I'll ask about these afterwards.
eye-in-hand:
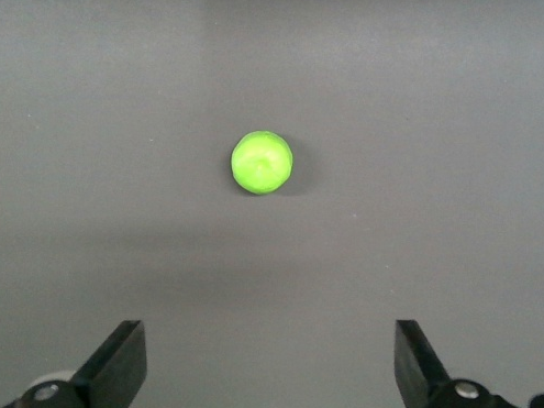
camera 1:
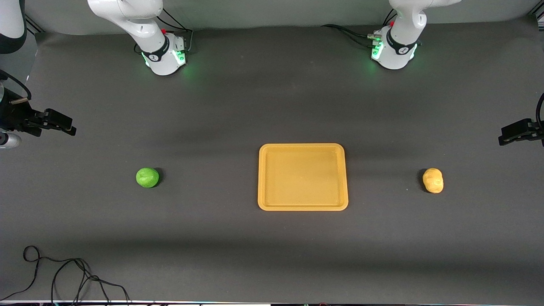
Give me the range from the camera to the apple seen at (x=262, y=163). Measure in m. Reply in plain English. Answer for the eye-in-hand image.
0.50 meters or so.
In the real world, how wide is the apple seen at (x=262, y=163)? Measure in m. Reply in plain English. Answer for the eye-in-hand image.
Probably around 0.08 meters.
